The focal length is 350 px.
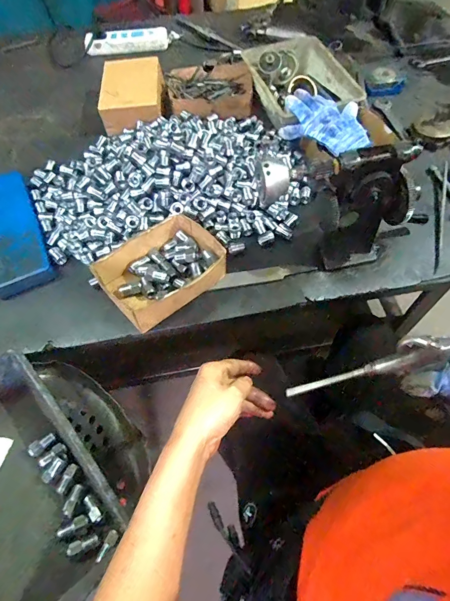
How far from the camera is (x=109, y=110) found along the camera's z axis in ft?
2.253

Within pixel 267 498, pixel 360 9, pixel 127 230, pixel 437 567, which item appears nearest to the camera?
pixel 437 567

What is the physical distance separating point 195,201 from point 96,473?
40.5 cm

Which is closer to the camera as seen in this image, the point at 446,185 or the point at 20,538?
the point at 20,538

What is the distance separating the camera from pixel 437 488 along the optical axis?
0.822 feet

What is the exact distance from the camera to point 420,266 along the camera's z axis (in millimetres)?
539

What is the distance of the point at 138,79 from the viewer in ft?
2.372

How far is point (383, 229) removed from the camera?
563 millimetres

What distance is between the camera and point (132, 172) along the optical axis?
0.569 meters

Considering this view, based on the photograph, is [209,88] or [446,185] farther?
[209,88]

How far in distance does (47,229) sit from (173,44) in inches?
26.02

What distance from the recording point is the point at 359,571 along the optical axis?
23.5cm

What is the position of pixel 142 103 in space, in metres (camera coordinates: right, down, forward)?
(-0.163, -0.388, 0.682)

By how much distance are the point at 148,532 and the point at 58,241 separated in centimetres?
45.0

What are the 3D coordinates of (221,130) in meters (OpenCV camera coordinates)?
(-0.007, -0.322, 0.654)

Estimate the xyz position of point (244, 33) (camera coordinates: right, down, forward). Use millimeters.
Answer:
(51, -706, 913)

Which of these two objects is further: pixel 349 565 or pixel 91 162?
pixel 91 162

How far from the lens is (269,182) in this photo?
1.273ft

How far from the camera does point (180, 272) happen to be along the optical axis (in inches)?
20.31

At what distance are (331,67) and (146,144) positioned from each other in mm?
436

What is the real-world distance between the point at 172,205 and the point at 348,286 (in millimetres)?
305

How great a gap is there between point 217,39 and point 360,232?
733 millimetres

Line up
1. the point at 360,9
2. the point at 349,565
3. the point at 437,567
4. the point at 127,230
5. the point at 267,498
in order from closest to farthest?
1. the point at 437,567
2. the point at 349,565
3. the point at 267,498
4. the point at 127,230
5. the point at 360,9
